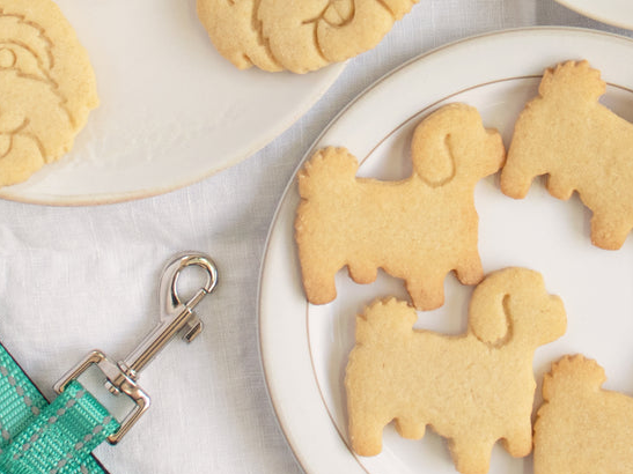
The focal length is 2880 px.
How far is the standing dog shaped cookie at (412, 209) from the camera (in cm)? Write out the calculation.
Endpoints: (300, 169), (498, 169)
Physical span ≈ 6.0 cm
Span in the image = 498 - 300 = 198 px
Distance = focal length * physical span / span in the image = 2880 * 6.0 / 198 = 87.3 cm
